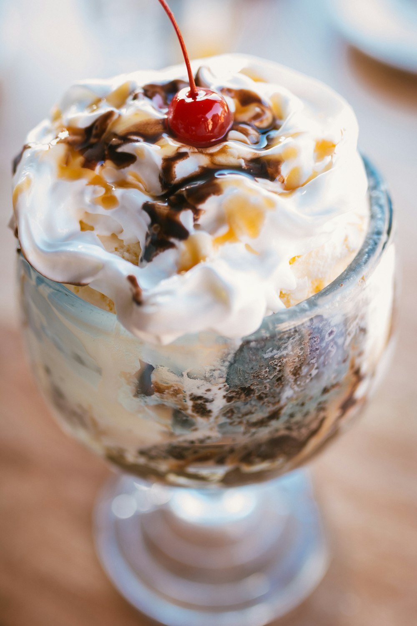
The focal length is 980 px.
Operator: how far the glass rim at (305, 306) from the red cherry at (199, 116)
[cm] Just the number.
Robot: 6.3
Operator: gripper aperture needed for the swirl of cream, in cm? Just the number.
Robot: 10.1
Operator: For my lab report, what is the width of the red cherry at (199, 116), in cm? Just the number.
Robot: 1.9
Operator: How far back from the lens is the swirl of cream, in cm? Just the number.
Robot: 27.4
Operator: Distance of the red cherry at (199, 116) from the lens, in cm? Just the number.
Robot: 28.4
